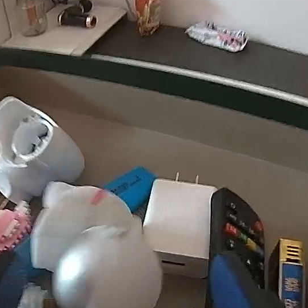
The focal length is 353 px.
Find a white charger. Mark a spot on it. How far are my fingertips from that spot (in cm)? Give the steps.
Where the fingertips would meet: pixel (118, 265), depth ≈ 12.9 cm
White charger: pixel (179, 226), depth ≈ 18.4 cm
Forward = object depth - fingertip depth = 18.4 - 12.9 = 5.5 cm
Right of the fingertips ≈ 3.3 cm
Down from the fingertips ≈ -0.6 cm
Distance = √(forward² + right² + down²) = √(5.5² + 3.3² + (-0.6)²) = 6.4 cm
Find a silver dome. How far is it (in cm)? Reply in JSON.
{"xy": [101, 263], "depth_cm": 12.7}
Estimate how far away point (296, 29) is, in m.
0.96
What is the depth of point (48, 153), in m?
0.20
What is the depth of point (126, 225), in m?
0.14
